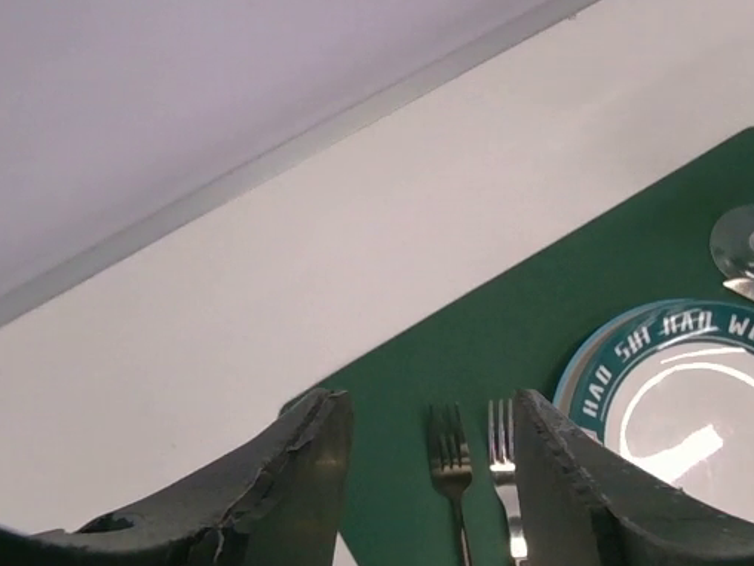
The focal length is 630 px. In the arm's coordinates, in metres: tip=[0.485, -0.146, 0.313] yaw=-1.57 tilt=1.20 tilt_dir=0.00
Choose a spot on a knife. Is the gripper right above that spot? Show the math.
Knife: at (747, 287)
Going straight down, the gripper lands at: (413, 525)
Gap right in the image: about 0.246 m
Gap up in the image: about 0.171 m
Image right, in the arm's axes = (cos(yaw), sin(yaw)) = (cos(-1.57), sin(-1.57)) = (0.001, -1.000)
Image up, in the arm's axes = (-sin(yaw), cos(yaw)) = (1.000, 0.001)
Move = gap right * image right + gap up * image up = 0.246 * (0.001, -1.000) + 0.171 * (1.000, 0.001) = (0.171, -0.246) m
New position = tip + move = (0.485, -0.146) + (0.171, -0.246) = (0.656, -0.392) m
Length of the move = sqrt(0.171^2 + (-0.246)^2) = 0.300 m
Lined up (within 0.02 m)? 0.300 >= 0.02, so no
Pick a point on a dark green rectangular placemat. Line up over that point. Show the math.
Dark green rectangular placemat: at (493, 346)
Going straight down, the gripper lands at: (413, 525)
Gap right in the image: about 0.055 m
Gap up in the image: about 0.124 m
Image right, in the arm's axes = (cos(yaw), sin(yaw)) = (cos(-1.57), sin(-1.57)) = (0.001, -1.000)
Image up, in the arm's axes = (-sin(yaw), cos(yaw)) = (1.000, 0.001)
Move = gap right * image right + gap up * image up = 0.055 * (0.001, -1.000) + 0.124 * (1.000, 0.001) = (0.124, -0.055) m
New position = tip + move = (0.485, -0.146) + (0.124, -0.055) = (0.609, -0.201) m
Length of the move = sqrt(0.124^2 + (-0.055)^2) = 0.136 m
Lined up already (within 0.02 m)? 0.136 >= 0.02, so no
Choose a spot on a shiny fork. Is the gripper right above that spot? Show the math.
Shiny fork: at (450, 450)
Going straight down, the gripper lands at: (413, 525)
Gap right in the image: about 0.024 m
Gap up in the image: about 0.049 m
Image right, in the arm's axes = (cos(yaw), sin(yaw)) = (cos(-1.57), sin(-1.57)) = (0.001, -1.000)
Image up, in the arm's axes = (-sin(yaw), cos(yaw)) = (1.000, 0.001)
Move = gap right * image right + gap up * image up = 0.024 * (0.001, -1.000) + 0.049 * (1.000, 0.001) = (0.049, -0.024) m
New position = tip + move = (0.485, -0.146) + (0.049, -0.024) = (0.534, -0.170) m
Length of the move = sqrt(0.049^2 + (-0.024)^2) = 0.055 m
Lined up (within 0.02 m)? 0.055 >= 0.02, so no
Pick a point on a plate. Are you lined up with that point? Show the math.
Plate: at (699, 385)
Going straight down, the gripper lands at: (413, 525)
Gap right in the image: about 0.196 m
Gap up in the image: about 0.093 m
Image right, in the arm's axes = (cos(yaw), sin(yaw)) = (cos(-1.57), sin(-1.57)) = (0.001, -1.000)
Image up, in the arm's axes = (-sin(yaw), cos(yaw)) = (1.000, 0.001)
Move = gap right * image right + gap up * image up = 0.196 * (0.001, -1.000) + 0.093 * (1.000, 0.001) = (0.093, -0.196) m
New position = tip + move = (0.485, -0.146) + (0.093, -0.196) = (0.578, -0.342) m
Length of the move = sqrt(0.093^2 + (-0.196)^2) = 0.217 m
Lined up (within 0.02 m)? 0.217 >= 0.02, so no
